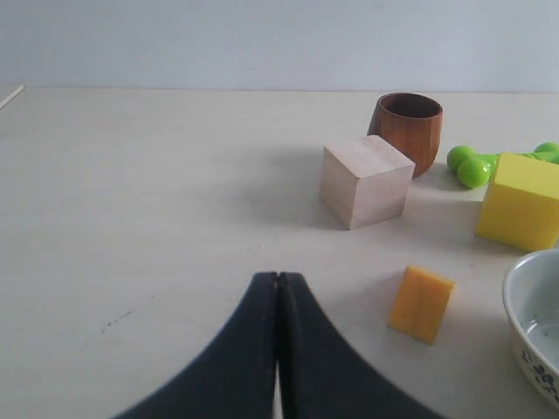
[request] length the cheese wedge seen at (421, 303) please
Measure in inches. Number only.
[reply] 1.9
